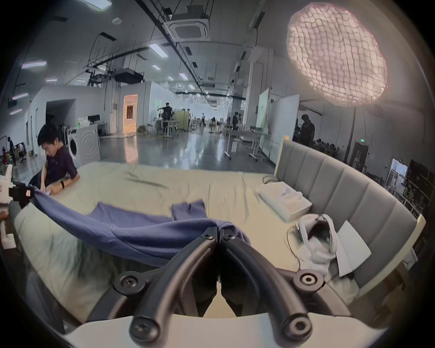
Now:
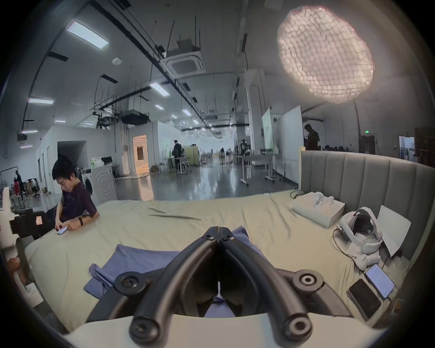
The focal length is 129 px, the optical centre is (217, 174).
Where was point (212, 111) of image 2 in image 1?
[210, 78]
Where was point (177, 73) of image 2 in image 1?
[179, 37]
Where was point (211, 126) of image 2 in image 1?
[207, 94]
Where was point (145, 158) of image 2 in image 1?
[134, 117]
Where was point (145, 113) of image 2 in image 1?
[140, 72]
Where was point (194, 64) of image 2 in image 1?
[199, 30]
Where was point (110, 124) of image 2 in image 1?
[102, 82]
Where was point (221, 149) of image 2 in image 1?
[212, 118]
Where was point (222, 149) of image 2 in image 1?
[214, 118]
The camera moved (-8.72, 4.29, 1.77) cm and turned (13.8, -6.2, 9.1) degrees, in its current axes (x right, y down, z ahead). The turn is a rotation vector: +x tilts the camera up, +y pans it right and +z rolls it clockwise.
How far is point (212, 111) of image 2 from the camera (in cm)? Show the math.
Same point in image 1: (210, 78)
Lens distortion: too large to triangulate
Depth by eye ≈ 726.3 cm
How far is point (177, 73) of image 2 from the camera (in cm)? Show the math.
Same point in image 1: (179, 37)
Lens distortion: too large to triangulate
Depth by eye ≈ 285.4 cm
